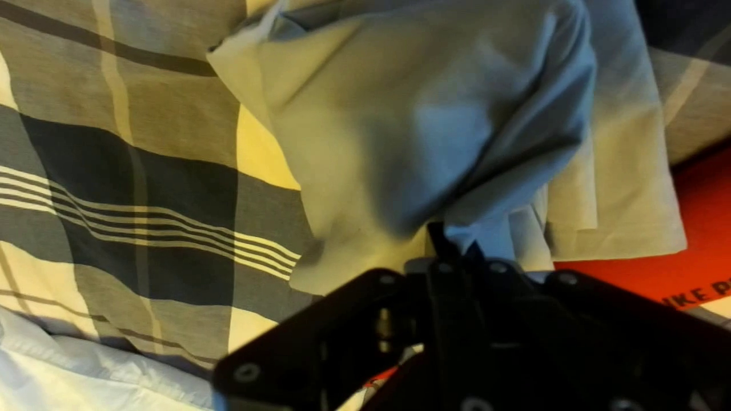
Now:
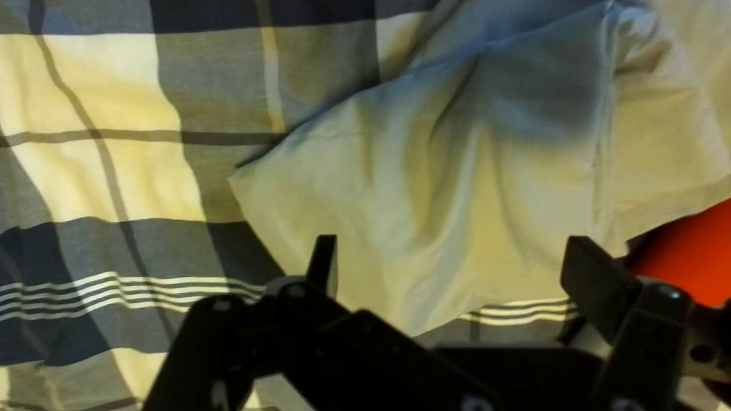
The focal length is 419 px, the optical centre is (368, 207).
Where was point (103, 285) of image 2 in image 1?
out of view
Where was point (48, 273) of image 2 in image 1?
out of view
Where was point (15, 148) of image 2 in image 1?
out of view
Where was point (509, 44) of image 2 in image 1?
[382, 24]
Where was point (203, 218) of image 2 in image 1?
[15, 105]
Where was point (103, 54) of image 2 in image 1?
out of view
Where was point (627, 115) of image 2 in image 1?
hidden
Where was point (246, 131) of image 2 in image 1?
[65, 16]
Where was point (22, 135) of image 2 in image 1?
out of view
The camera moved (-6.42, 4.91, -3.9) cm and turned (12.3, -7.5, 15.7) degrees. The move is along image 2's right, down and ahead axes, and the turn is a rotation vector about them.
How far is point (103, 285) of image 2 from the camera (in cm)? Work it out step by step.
In image 1: out of view, so can't triangulate
Depth by eye ~ 41.7 cm
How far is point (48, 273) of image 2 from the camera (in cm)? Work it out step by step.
In image 1: out of view, so can't triangulate
Depth by eye ~ 41.3 cm
